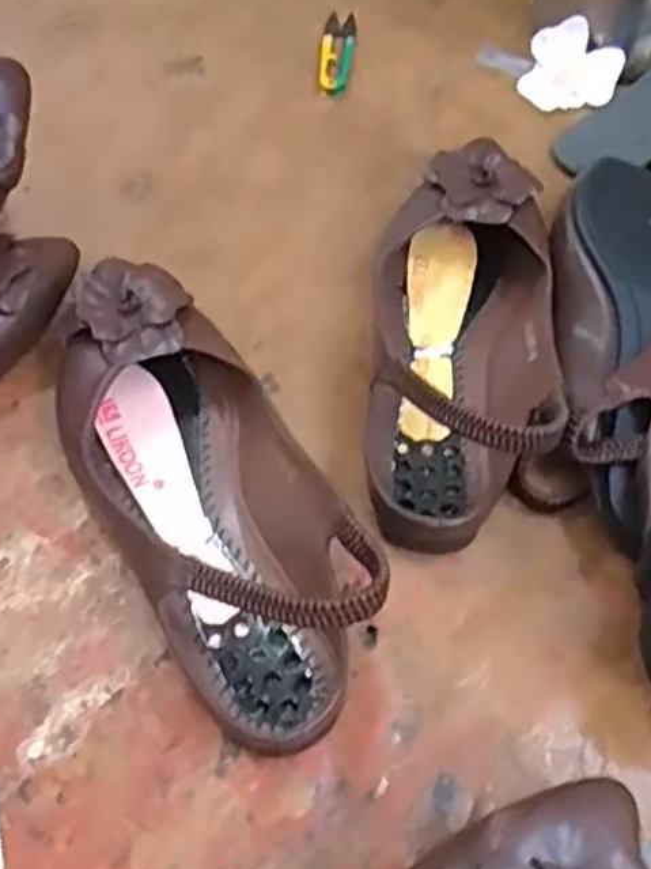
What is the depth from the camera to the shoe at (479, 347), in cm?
45.2
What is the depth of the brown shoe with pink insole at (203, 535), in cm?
40.5
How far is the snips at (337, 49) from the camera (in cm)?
63.5
